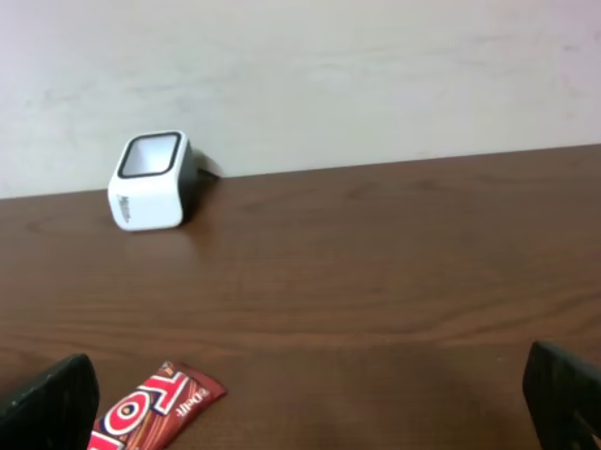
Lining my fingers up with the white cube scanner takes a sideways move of 17.2 cm to the left.
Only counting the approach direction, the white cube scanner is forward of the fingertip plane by 37.8 cm.
